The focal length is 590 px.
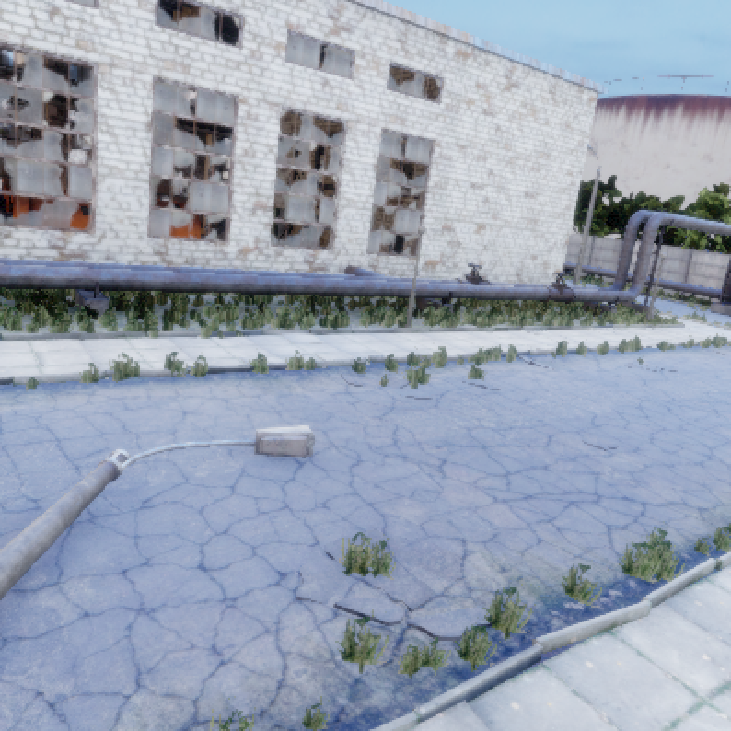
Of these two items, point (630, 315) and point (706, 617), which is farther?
point (630, 315)

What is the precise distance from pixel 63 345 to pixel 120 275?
3.39m

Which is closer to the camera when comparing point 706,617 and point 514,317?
point 706,617

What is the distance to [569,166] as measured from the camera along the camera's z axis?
100 feet

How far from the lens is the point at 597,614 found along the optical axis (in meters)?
6.19

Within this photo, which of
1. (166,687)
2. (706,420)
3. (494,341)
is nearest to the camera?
(166,687)

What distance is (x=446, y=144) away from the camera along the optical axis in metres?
25.8

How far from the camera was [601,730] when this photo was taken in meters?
4.76

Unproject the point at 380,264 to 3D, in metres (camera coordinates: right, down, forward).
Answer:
(0.67, -4.49, 25.75)

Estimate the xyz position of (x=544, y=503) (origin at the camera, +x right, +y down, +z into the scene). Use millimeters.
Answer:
(2586, 1978, 8493)

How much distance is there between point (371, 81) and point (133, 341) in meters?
15.0

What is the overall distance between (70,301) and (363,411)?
10.9 meters

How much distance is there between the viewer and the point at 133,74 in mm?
18542

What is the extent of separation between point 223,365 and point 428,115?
667 inches

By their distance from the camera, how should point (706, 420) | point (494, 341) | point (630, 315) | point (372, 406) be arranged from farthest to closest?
point (630, 315)
point (494, 341)
point (706, 420)
point (372, 406)

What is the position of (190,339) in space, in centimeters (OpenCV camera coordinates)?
(-438, -68, 1492)

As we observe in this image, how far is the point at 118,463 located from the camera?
7610 mm

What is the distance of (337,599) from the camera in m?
5.95

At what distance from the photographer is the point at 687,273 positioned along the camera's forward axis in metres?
43.8

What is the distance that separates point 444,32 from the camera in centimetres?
2383

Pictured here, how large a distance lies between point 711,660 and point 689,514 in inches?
134

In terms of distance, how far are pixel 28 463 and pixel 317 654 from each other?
4.97 m

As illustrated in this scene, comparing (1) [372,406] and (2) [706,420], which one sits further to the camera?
(2) [706,420]
